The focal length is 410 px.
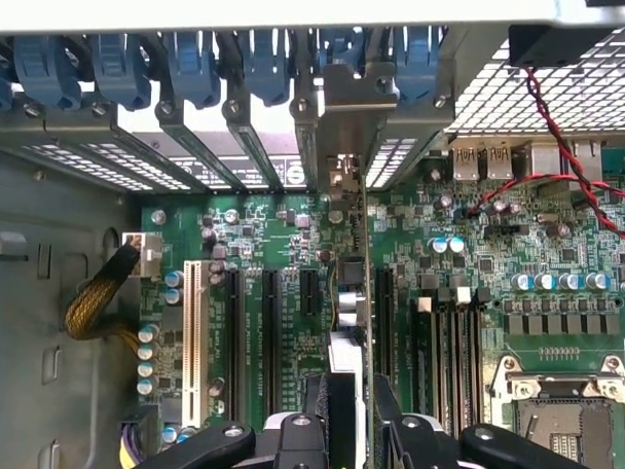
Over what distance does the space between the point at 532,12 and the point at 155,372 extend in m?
0.226

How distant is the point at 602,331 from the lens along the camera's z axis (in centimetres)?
21.4

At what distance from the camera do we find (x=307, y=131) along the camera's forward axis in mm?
128

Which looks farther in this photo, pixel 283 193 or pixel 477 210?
pixel 283 193

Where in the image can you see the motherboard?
[470,243]

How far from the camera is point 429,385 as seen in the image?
0.216m

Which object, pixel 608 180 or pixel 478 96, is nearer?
pixel 478 96

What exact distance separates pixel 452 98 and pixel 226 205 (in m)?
0.144

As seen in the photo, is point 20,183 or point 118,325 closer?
point 20,183

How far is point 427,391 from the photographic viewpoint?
217mm

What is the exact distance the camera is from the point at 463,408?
21.5 centimetres

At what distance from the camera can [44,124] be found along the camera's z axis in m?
0.122

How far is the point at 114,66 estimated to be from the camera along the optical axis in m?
0.107

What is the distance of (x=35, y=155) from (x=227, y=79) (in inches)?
3.20

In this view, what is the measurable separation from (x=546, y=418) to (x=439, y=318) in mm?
79

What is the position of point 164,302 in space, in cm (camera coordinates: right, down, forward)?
(-8.2, 3.8, 22.5)

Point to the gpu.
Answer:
[348, 294]

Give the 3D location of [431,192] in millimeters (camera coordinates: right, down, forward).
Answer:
(67, -23, 227)

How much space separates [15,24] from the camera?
0.079 meters
